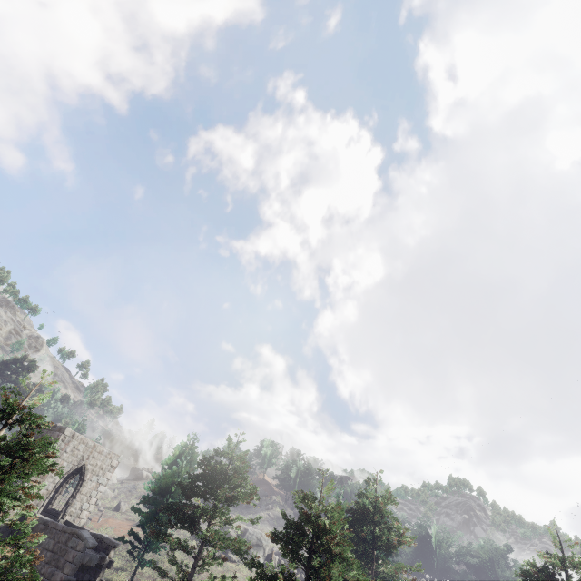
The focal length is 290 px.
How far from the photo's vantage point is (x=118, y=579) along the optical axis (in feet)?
77.0

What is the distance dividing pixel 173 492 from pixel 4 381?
39.0 meters

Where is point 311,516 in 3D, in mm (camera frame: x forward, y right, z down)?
(12234, 898, 9501)

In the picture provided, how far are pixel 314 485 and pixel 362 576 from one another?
7514 cm

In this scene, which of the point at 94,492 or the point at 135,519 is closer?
the point at 94,492

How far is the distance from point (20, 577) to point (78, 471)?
1931 centimetres

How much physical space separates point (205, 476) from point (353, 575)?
1116 cm

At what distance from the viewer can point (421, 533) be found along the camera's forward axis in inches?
2093

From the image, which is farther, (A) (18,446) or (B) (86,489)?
(B) (86,489)

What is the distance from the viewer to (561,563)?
1496cm

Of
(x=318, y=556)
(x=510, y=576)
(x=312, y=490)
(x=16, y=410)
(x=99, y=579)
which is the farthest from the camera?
(x=312, y=490)

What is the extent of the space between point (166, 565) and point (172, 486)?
481 inches

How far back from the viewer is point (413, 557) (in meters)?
51.4

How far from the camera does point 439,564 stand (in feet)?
162

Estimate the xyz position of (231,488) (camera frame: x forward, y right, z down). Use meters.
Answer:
(19.25, -3.94, 13.14)

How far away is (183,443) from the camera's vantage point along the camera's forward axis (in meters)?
36.6

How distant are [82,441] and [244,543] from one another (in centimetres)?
1339

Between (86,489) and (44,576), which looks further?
(86,489)

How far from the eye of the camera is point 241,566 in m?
36.8

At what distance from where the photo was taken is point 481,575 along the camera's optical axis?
1964 inches

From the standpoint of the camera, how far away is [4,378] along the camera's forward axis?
44.2 metres

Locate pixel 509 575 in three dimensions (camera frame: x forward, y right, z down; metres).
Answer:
(45.69, 34.48, 44.76)

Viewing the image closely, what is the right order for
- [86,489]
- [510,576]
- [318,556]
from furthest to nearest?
[510,576]
[86,489]
[318,556]
